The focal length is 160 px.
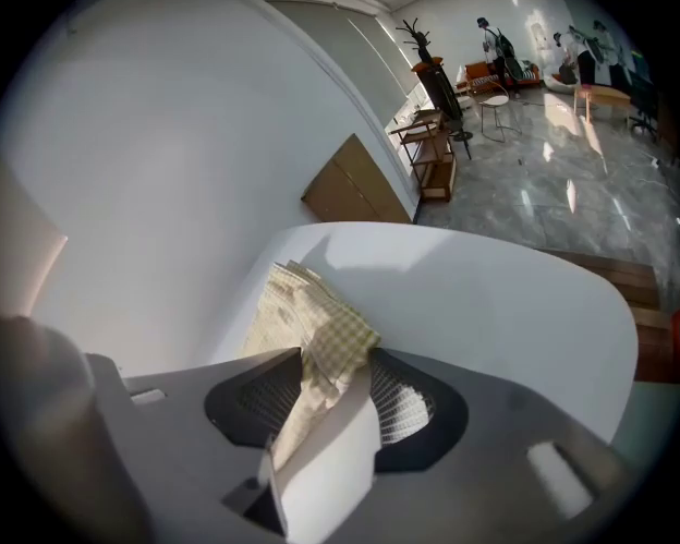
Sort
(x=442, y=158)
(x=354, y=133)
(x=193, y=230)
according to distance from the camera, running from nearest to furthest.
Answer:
(x=193, y=230)
(x=354, y=133)
(x=442, y=158)

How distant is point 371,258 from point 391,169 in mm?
1286

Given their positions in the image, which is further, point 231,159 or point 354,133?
point 354,133

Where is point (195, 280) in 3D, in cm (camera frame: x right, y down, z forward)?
(-48.2, 3.0, 44.3)

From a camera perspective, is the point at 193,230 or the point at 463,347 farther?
the point at 193,230

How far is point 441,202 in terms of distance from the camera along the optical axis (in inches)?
50.65

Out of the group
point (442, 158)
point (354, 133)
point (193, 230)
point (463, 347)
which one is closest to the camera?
point (463, 347)

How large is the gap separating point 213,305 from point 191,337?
145 millimetres

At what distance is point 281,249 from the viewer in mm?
362

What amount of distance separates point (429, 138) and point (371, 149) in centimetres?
51.4

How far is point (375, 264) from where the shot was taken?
153 mm

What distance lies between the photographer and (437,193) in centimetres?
129.5

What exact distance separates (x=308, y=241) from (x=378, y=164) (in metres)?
1.052

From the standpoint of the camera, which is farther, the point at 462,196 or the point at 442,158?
the point at 462,196

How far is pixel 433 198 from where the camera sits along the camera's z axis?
1365 mm

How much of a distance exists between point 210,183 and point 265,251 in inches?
12.91

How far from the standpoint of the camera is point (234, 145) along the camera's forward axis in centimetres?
45.4

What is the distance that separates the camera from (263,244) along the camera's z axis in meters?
0.589

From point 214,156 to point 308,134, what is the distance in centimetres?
44.8

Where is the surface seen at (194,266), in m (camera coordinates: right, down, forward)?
(-0.481, -0.017, 0.438)

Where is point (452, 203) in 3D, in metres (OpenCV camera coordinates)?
(0.988, -0.599, 1.211)

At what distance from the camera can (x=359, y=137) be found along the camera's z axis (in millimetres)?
854

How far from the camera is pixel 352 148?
80.1cm
